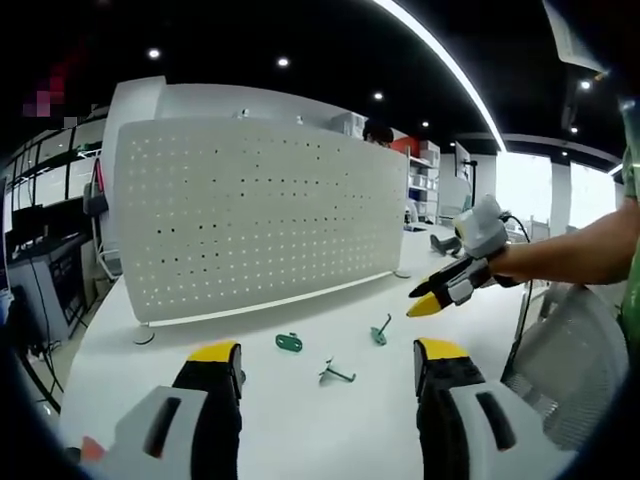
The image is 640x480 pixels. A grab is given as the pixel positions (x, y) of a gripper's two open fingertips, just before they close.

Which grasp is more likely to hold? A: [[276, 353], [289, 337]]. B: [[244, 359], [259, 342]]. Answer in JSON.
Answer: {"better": "A", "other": "misses"}

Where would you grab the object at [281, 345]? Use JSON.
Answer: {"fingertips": [[271, 339], [308, 352]]}

